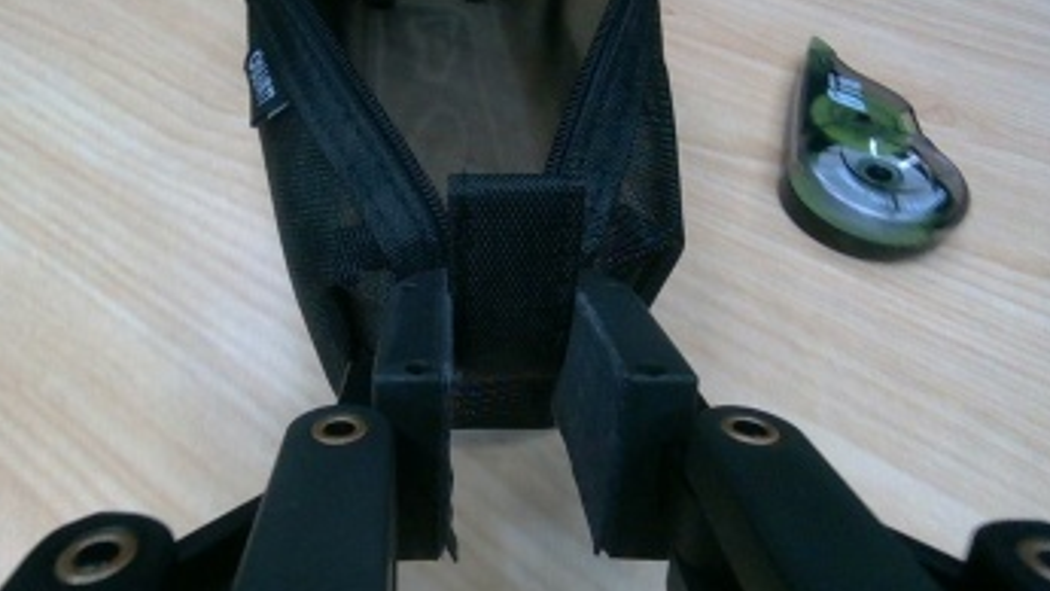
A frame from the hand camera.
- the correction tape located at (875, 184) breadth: 6 centimeters
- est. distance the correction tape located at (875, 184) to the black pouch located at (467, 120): 12 centimeters
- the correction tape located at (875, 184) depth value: 19 centimeters
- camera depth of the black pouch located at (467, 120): 22 centimeters
